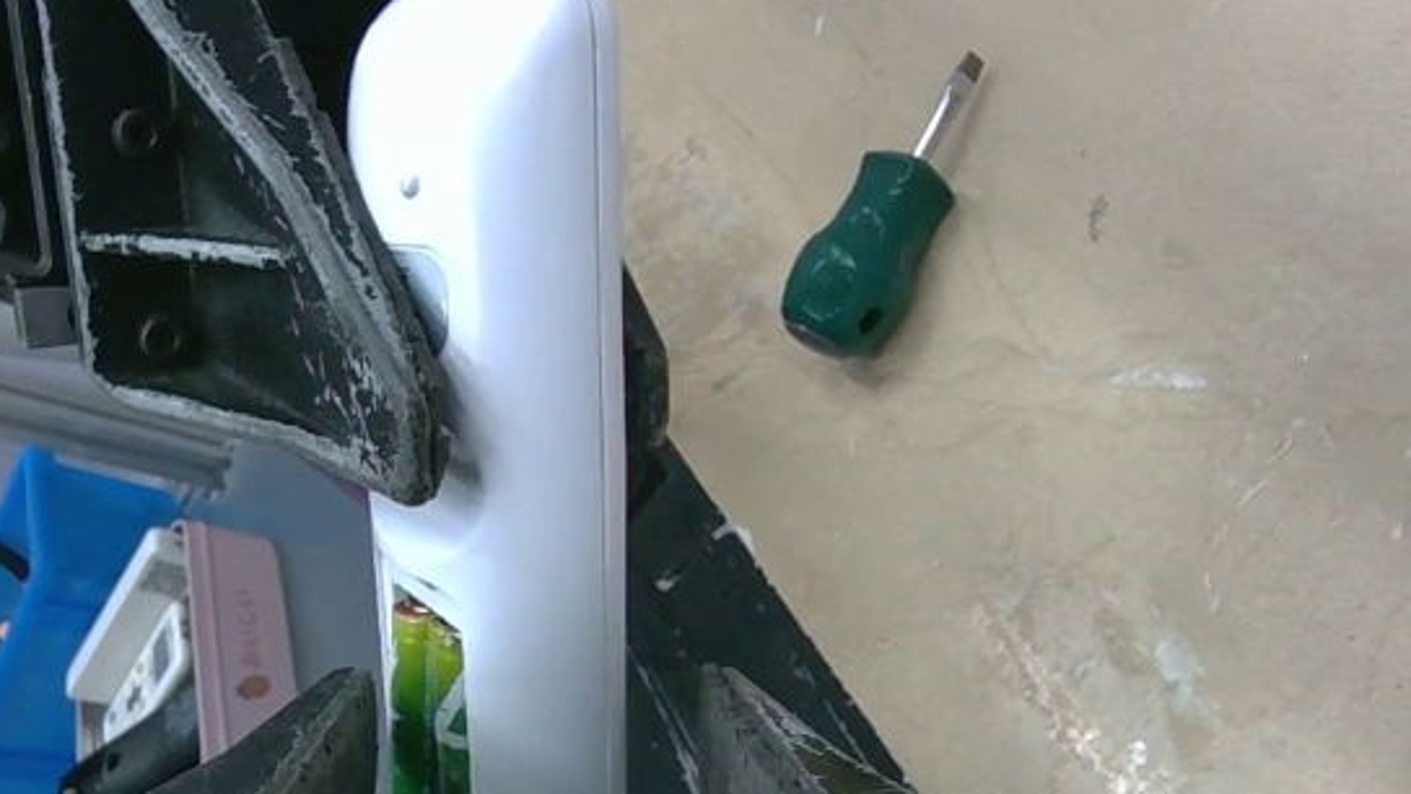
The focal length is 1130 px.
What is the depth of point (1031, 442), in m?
0.297
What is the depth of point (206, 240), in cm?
15.1
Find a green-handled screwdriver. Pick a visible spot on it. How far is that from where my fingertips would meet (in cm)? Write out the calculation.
Where the fingertips would meet: at (530, 695), depth ≈ 14.8 cm
Green-handled screwdriver: at (849, 291), depth ≈ 32.3 cm
Forward = object depth - fingertip depth = 32.3 - 14.8 = 17.5 cm
Right of the fingertips ≈ 8.9 cm
Down from the fingertips ≈ -8.4 cm
Straight-line distance = √(forward² + right² + down²) = √(17.5² + 8.9² + (-8.4)²) = 21.4 cm
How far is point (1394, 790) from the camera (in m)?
0.217
